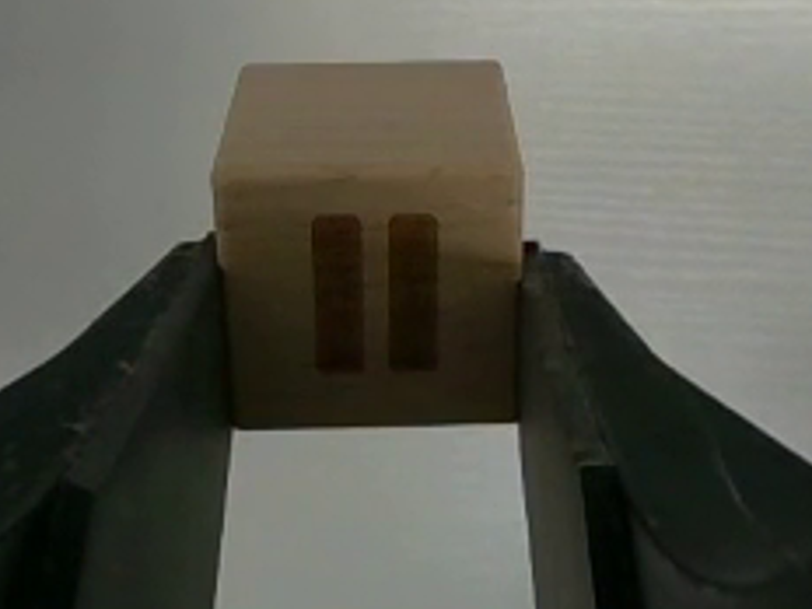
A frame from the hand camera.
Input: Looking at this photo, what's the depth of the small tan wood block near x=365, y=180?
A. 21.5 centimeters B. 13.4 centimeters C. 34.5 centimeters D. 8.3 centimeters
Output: B
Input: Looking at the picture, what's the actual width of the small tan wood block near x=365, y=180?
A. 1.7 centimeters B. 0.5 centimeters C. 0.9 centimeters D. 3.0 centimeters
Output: D
